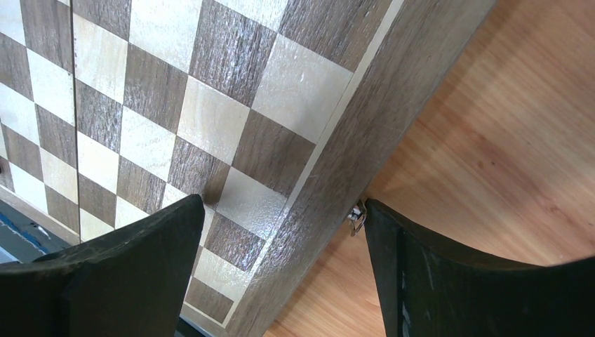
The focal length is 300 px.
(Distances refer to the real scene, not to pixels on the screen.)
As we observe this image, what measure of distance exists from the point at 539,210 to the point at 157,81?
0.17 meters

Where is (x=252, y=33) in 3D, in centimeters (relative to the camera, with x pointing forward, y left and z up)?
(11.2, 1.6, 5.0)

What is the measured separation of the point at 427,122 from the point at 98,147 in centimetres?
16.6

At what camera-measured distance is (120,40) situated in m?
0.13

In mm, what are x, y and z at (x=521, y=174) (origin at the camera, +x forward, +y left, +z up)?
(120, -91, -3)

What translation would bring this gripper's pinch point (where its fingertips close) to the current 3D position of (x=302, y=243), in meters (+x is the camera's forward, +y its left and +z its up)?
(0.002, -0.010, -0.020)

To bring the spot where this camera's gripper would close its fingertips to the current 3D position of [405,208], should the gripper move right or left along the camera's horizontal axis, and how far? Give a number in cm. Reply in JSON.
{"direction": "right", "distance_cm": 5.9}

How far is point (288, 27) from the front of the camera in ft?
0.35

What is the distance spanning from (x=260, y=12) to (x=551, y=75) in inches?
4.08

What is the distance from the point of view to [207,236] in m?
0.17

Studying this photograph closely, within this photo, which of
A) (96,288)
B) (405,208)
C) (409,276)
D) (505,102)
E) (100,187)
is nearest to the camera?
(96,288)

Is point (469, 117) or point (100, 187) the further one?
point (100, 187)

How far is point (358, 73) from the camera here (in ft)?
0.36

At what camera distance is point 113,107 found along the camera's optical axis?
5.80 inches

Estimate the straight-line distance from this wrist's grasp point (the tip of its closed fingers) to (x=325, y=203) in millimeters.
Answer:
23

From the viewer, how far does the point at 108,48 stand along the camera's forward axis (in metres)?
0.13

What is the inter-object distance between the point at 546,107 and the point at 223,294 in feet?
0.61

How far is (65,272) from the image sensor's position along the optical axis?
0.199ft

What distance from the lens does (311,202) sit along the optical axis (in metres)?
0.14

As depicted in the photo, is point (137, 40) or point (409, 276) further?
point (137, 40)

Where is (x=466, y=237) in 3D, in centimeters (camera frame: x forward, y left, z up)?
(14.1, -8.1, -3.3)

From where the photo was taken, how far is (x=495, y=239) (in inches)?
5.36

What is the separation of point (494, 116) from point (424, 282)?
7.4cm

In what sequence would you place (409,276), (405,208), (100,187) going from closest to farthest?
(409,276) < (405,208) < (100,187)

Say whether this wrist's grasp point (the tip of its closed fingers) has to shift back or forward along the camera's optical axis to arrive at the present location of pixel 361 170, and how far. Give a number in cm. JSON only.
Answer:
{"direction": "back", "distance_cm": 2.3}

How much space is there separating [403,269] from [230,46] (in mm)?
101

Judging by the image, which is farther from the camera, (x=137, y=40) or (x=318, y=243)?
(x=318, y=243)
